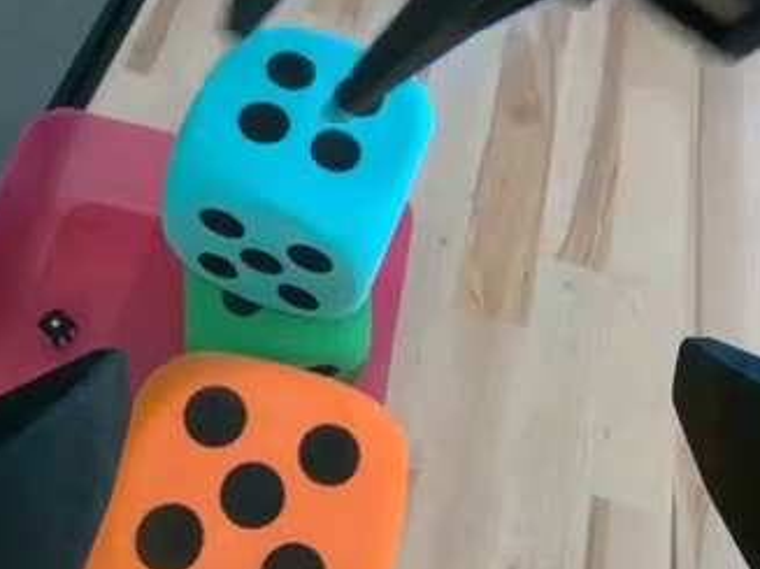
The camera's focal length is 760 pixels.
If air were blown at the orange die at (x=247, y=542) from the outside inward toward the photo's middle, which way would the orange die at (x=247, y=542) be pushed, right or left?
right
Measuring in pixels up from the bottom edge of the photo, is the green die at (x=238, y=328) at a lesser height than the teal die at (x=294, y=170)?
yes
